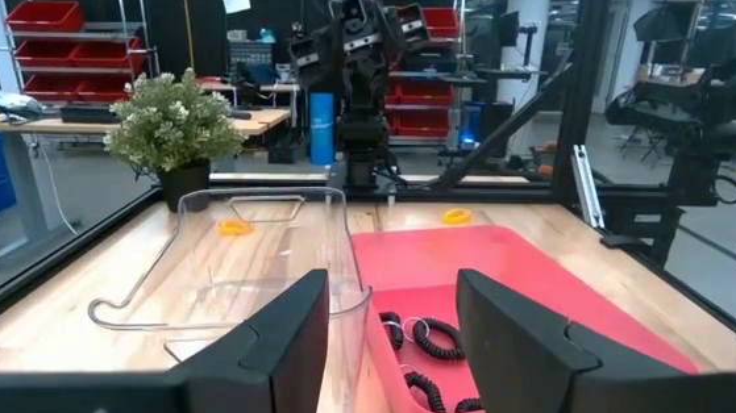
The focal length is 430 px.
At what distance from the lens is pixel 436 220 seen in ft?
2.264

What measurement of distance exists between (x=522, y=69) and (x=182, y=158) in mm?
3469

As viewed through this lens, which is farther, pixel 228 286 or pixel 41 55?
pixel 41 55

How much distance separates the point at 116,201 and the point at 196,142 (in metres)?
2.809

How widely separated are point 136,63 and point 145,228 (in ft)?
11.573

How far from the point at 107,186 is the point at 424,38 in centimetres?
348.0

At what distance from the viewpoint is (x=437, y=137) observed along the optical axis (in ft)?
12.377

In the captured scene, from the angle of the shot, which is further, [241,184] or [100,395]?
[241,184]

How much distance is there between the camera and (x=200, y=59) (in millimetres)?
3586

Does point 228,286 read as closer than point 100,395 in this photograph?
No

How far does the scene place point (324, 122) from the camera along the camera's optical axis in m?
3.514

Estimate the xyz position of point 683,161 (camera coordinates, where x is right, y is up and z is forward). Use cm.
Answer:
(55.1, 7.9, 75.4)

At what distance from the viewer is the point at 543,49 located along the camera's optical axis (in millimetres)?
3603

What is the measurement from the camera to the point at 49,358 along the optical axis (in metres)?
0.357

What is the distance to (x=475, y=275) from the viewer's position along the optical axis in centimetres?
10.1

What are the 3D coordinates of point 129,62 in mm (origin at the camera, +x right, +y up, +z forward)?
(-1975, 1193, 3478)

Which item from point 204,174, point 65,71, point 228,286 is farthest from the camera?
point 65,71

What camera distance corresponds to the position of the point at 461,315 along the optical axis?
0.335 ft

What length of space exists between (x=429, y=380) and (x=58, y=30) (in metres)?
4.376

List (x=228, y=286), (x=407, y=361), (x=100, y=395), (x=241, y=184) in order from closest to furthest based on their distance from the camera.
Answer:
(x=100, y=395) < (x=407, y=361) < (x=228, y=286) < (x=241, y=184)

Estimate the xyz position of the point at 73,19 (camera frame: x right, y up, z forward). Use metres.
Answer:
(-2.440, 1.551, 3.459)

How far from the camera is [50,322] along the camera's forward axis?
1.331 ft

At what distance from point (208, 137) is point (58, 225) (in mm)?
2614
